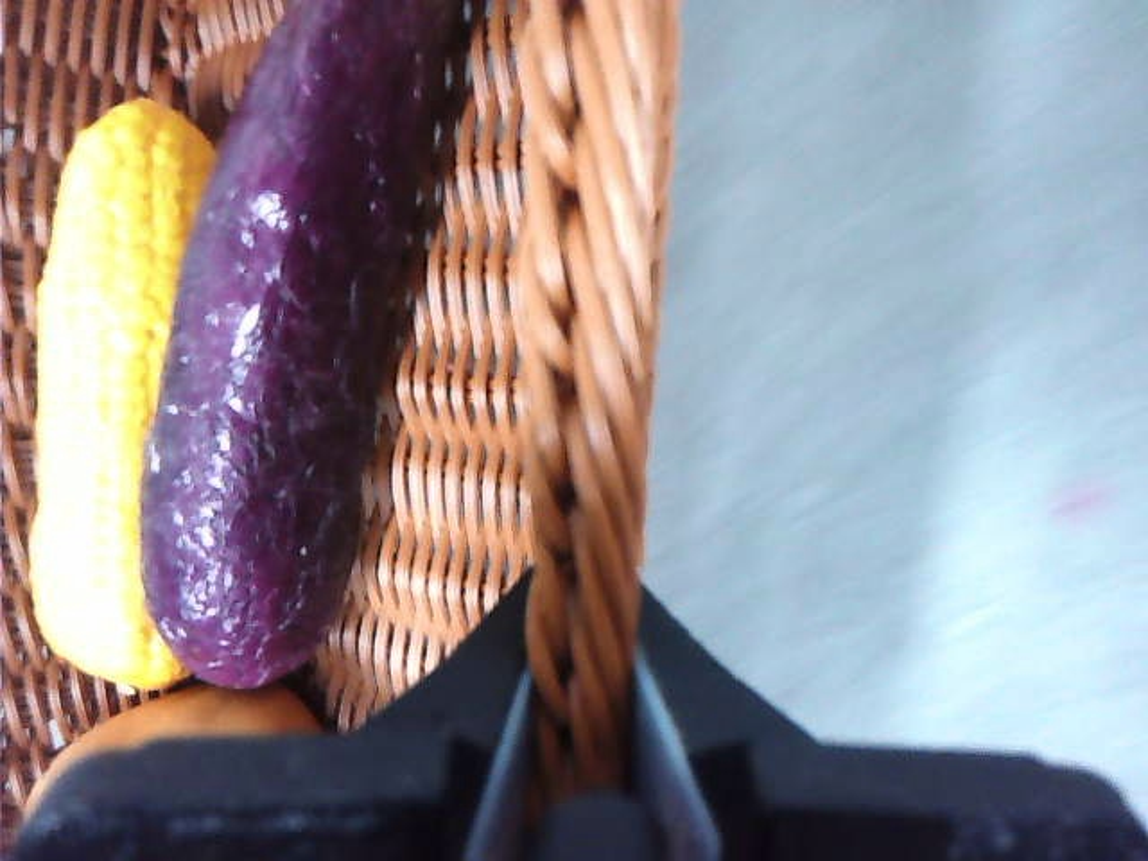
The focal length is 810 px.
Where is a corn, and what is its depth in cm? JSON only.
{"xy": [97, 395], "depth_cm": 18.9}
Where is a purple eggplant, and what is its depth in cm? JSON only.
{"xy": [287, 339], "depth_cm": 15.9}
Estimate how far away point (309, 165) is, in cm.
15.4
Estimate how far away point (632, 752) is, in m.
0.101
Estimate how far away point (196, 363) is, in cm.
16.1
